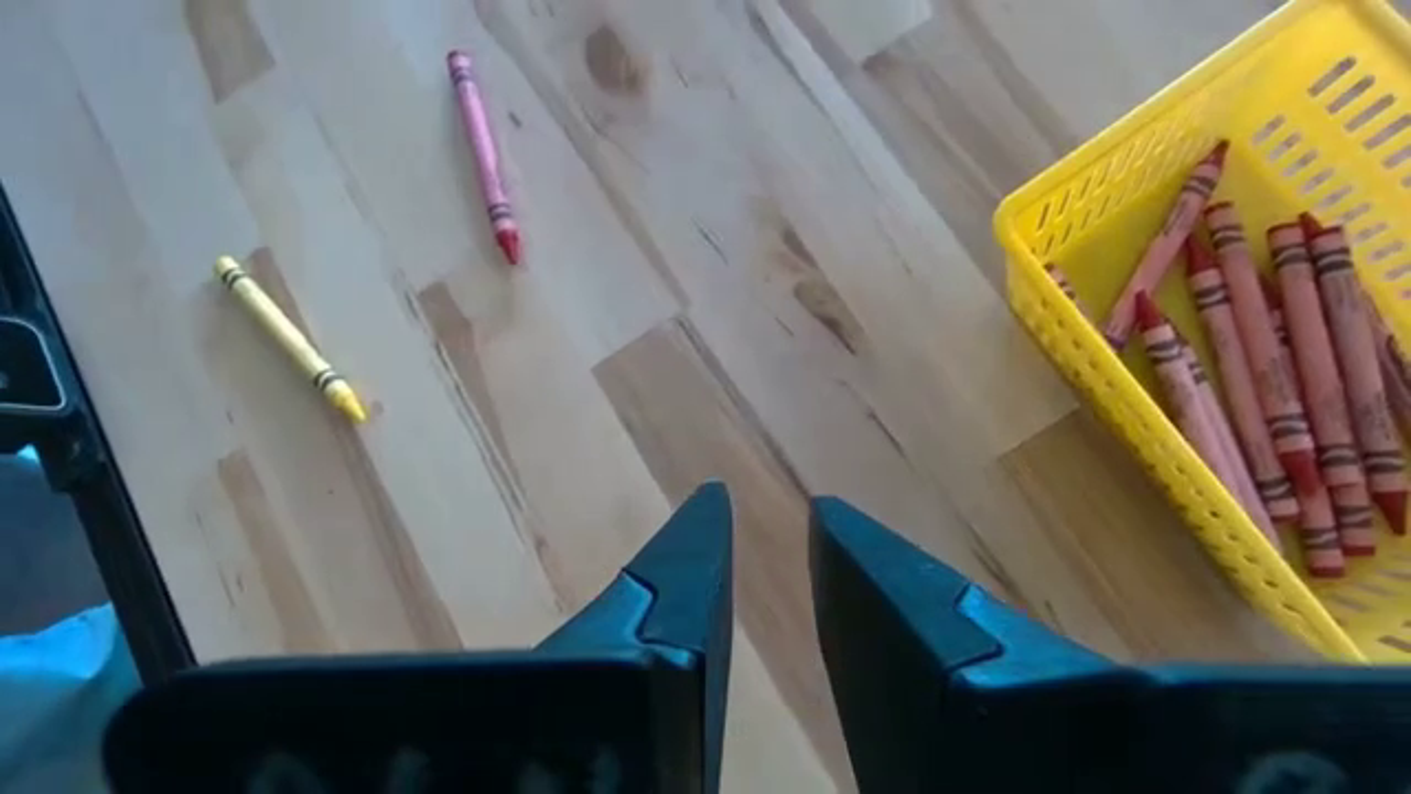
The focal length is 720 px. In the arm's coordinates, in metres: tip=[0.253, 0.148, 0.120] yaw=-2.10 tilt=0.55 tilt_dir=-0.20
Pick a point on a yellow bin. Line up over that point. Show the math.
Yellow bin: pixel (1301, 91)
Spot straight below the gripper: (831, 515)
Error right in the picture ≈ 0.139 m
Error up in the picture ≈ 0.119 m
Picture right, in the arm's axes = (cos(yaw), sin(yaw)) = (cos(-2.10), sin(-2.10)) = (-0.505, -0.863)
Picture up, in the arm's axes = (-sin(yaw), cos(yaw)) = (0.863, -0.505)
Move = error right · picture right + error up · picture up = 0.139 · (-0.505, -0.863) + 0.119 · (0.863, -0.505) = (0.033, -0.180) m
Target = tip + move = (0.253, 0.148) + (0.033, -0.180) = (0.286, -0.032) m
Length of the move = √(0.033² + (-0.180)²) = 0.183 m
Already lined up (within 0.02 m)? 0.183 ≥ 0.02, so no
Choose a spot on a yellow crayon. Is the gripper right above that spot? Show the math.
Yellow crayon: pixel (237, 279)
Spot straight below the gripper: (831, 515)
Error right in the picture ≈ -0.231 m
Error up in the picture ≈ 0.092 m
Picture right, in the arm's axes = (cos(yaw), sin(yaw)) = (cos(-2.10), sin(-2.10)) = (-0.505, -0.863)
Picture up, in the arm's axes = (-sin(yaw), cos(yaw)) = (0.863, -0.505)
Move = error right · picture right + error up · picture up = -0.231 · (-0.505, -0.863) + 0.092 · (0.863, -0.505) = (0.196, 0.153) m
Target = tip + move = (0.253, 0.148) + (0.196, 0.153) = (0.449, 0.301) m
Length of the move = √(0.196² + 0.153²) = 0.249 m
Lined up (within 0.02 m)? 0.249 ≥ 0.02, so no
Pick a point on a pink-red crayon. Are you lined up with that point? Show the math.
Pink-red crayon: pixel (457, 62)
Spot straight below the gripper: (831, 515)
Error right in the picture ≈ -0.142 m
Error up in the picture ≈ 0.177 m
Picture right, in the arm's axes = (cos(yaw), sin(yaw)) = (cos(-2.10), sin(-2.10)) = (-0.505, -0.863)
Picture up, in the arm's axes = (-sin(yaw), cos(yaw)) = (0.863, -0.505)
Move = error right · picture right + error up · picture up = -0.142 · (-0.505, -0.863) + 0.177 · (0.863, -0.505) = (0.224, 0.033) m
Target = tip + move = (0.253, 0.148) + (0.224, 0.033) = (0.477, 0.181) m
Length of the move = √(0.224² + 0.033²) = 0.226 m
Lined up (within 0.02 m)? 0.226 ≥ 0.02, so no
